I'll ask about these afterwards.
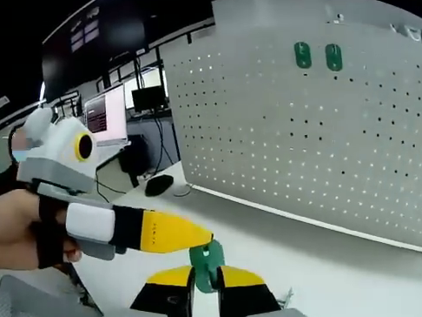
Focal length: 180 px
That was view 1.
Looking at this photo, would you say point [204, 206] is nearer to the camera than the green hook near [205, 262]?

No

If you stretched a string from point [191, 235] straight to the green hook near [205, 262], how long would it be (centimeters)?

About 2.3 cm

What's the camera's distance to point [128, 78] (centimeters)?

About 468.7 cm

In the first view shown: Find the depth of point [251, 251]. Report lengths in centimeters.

About 28.8 cm

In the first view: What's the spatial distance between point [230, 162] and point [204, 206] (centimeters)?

About 12.4 cm

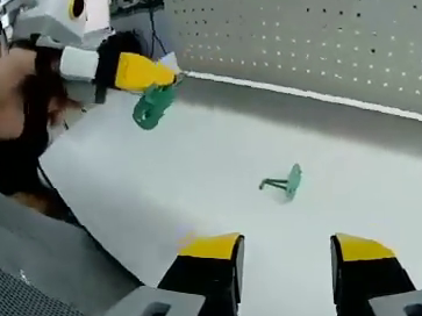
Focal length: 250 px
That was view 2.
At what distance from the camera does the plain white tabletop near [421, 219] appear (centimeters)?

About 18.2 cm

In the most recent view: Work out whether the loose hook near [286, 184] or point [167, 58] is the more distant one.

Point [167, 58]

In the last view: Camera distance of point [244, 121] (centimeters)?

About 37.7 cm

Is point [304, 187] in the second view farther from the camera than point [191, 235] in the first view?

Yes

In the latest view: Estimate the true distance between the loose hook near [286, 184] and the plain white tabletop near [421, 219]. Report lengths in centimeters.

About 16.0 cm

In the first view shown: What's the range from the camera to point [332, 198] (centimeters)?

About 28.1 cm

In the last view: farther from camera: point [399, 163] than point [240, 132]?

No

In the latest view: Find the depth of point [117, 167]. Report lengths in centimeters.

About 37.7 cm

